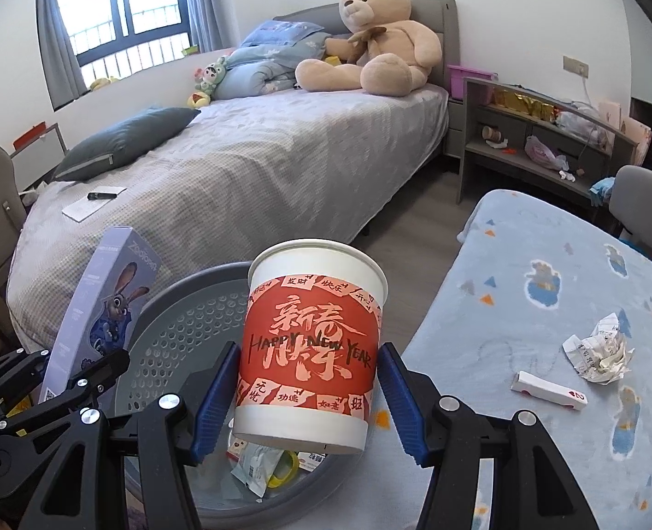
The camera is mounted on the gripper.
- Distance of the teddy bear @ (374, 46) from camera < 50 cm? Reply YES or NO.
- NO.
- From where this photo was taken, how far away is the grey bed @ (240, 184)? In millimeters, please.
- 512 mm.
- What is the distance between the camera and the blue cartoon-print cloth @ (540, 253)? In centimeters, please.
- 31.0 cm.
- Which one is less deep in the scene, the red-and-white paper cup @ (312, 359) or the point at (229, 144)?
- The red-and-white paper cup @ (312, 359).
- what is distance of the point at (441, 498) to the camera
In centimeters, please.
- 4.0 cm.
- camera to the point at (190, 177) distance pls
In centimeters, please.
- 44.8 cm.
